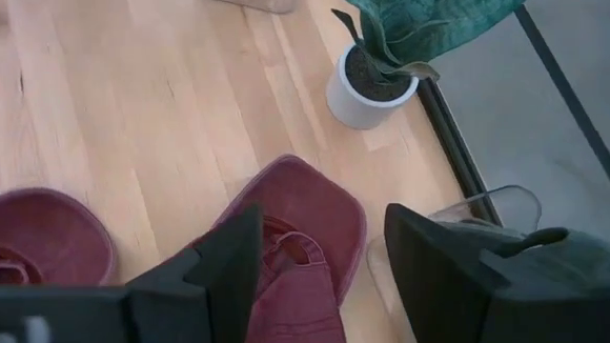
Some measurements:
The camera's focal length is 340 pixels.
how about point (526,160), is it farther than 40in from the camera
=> yes
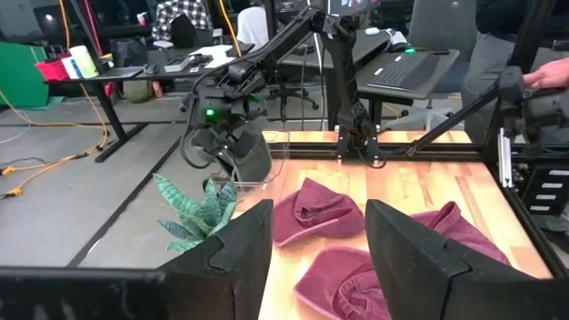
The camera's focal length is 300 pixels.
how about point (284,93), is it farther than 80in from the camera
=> yes
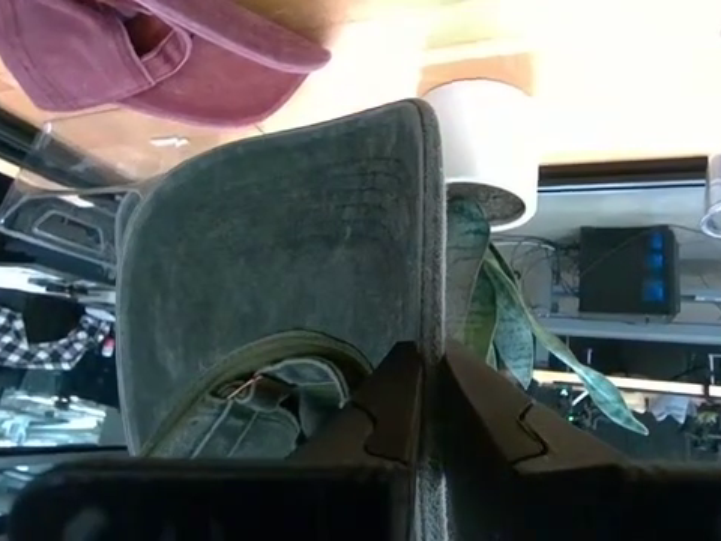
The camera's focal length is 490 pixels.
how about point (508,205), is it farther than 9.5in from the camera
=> yes
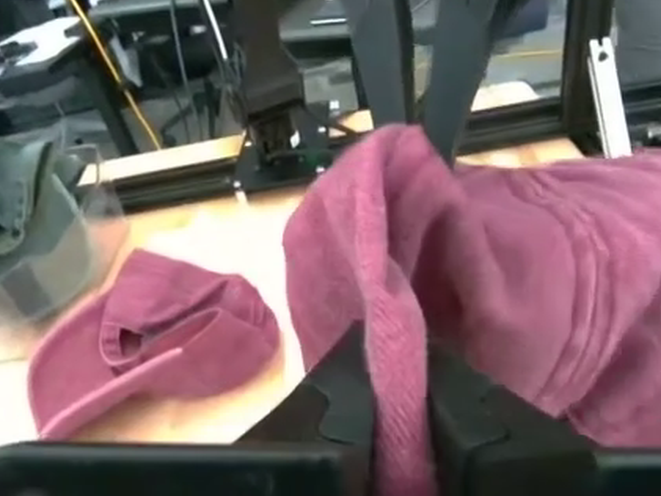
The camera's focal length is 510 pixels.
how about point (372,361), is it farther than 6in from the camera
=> no
